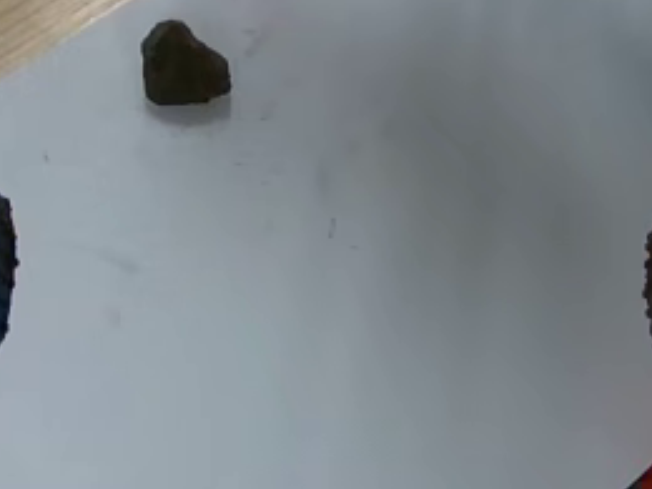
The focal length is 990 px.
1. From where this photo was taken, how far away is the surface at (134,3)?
31.8 centimeters.
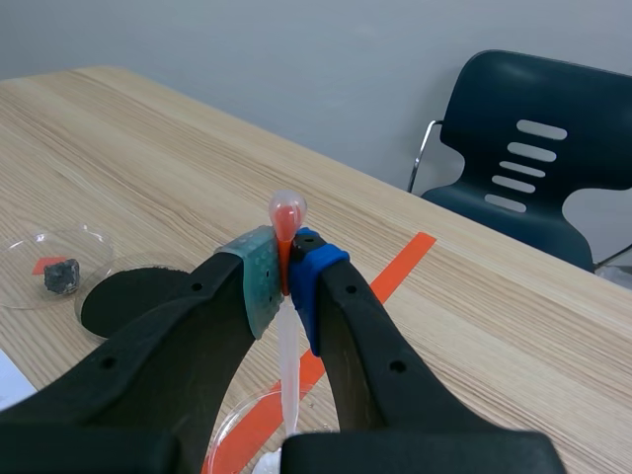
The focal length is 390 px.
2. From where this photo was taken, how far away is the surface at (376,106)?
95.5 centimeters.
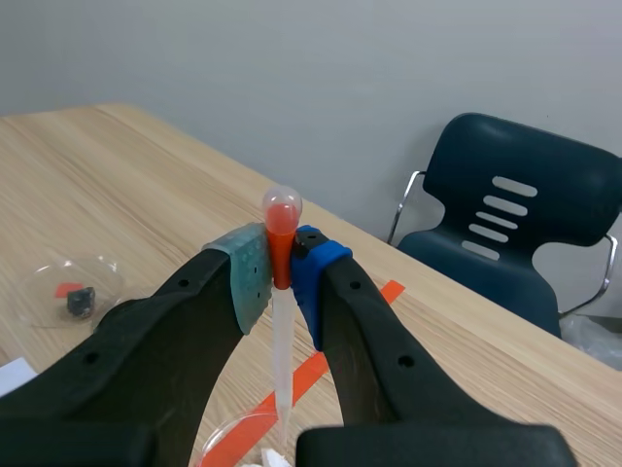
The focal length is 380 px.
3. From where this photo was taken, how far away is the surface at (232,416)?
28.7 centimeters.
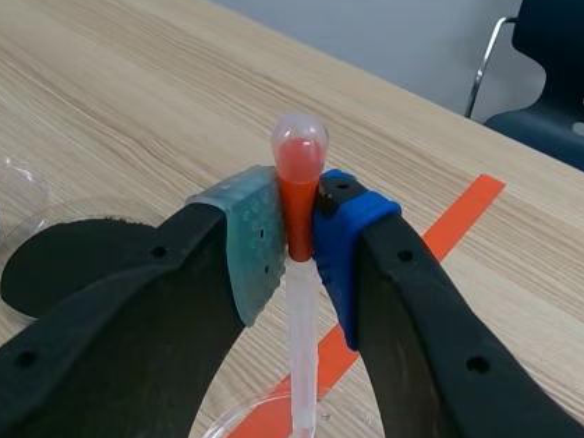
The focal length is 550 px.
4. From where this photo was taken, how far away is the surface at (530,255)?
33.6 centimeters.
